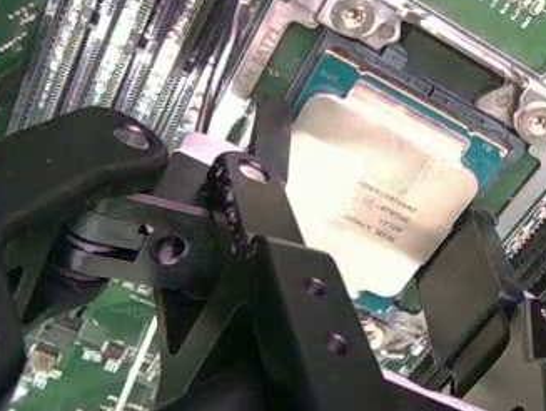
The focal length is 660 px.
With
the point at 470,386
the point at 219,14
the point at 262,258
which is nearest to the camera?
the point at 262,258

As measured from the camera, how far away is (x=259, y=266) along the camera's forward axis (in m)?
0.088

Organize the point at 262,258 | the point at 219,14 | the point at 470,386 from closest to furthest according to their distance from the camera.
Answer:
the point at 262,258 → the point at 470,386 → the point at 219,14

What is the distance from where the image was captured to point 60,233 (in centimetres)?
10.0

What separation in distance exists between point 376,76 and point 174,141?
0.049 meters

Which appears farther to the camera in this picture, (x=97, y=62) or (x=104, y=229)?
(x=97, y=62)

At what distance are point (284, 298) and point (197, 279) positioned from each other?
32 millimetres

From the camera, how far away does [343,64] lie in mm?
136

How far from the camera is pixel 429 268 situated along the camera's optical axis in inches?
5.97

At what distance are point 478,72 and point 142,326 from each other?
11.1 centimetres

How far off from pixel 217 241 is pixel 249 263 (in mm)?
16

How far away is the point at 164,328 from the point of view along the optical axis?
108 mm

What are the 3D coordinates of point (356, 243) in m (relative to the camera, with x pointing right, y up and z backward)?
(0.019, -0.009, -0.151)

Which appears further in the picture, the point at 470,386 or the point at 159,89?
the point at 159,89

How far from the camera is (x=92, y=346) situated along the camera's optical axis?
0.191m

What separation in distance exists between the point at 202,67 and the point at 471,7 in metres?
0.058

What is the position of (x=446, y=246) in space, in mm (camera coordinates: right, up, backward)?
(40, -9, -149)

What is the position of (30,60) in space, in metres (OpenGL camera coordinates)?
(-0.051, 0.030, -0.144)

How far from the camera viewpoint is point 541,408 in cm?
8.8

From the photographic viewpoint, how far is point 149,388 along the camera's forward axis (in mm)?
198

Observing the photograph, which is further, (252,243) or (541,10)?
(541,10)

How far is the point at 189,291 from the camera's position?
0.361ft
